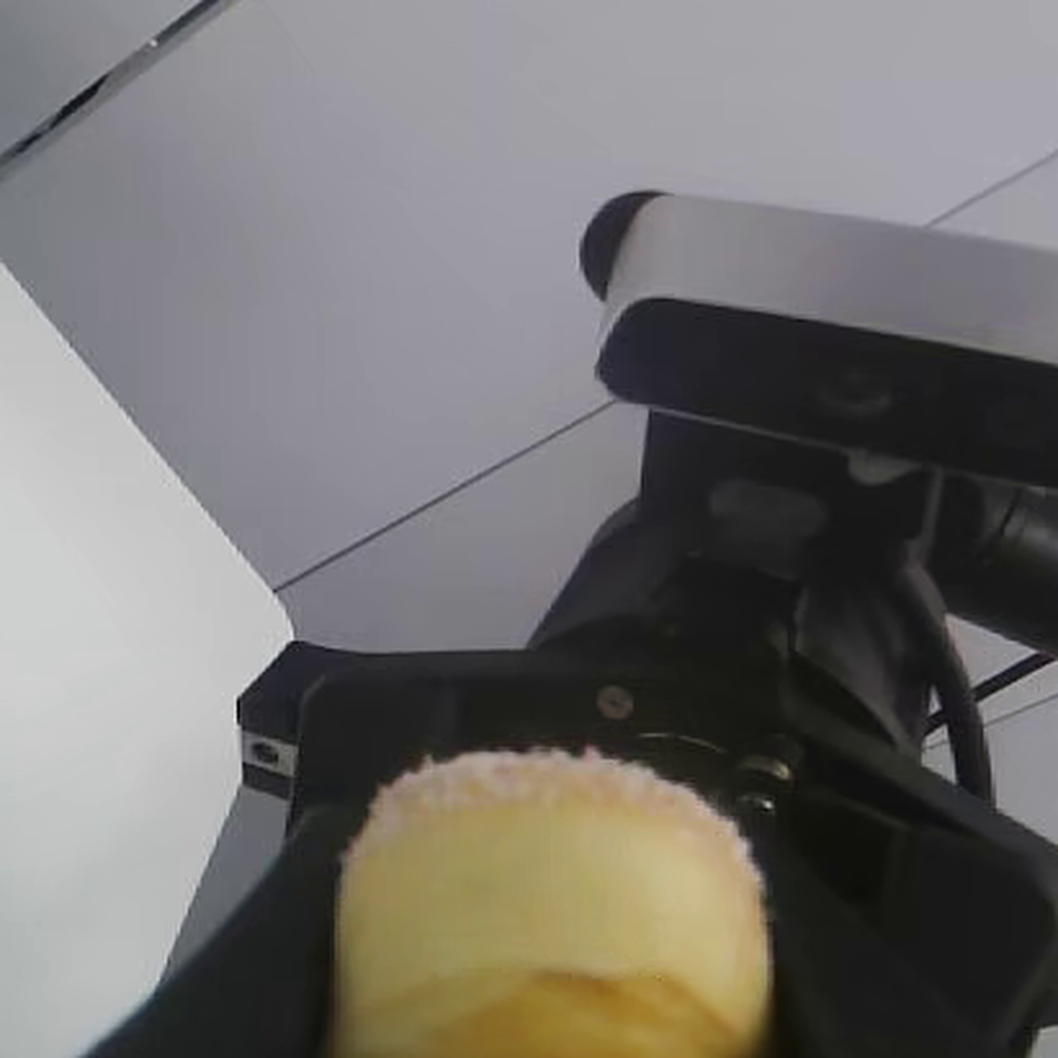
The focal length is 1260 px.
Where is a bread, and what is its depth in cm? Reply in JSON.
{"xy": [552, 989], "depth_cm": 7.8}
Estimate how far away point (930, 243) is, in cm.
17.7
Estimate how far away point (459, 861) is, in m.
0.085
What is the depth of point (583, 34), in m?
0.742
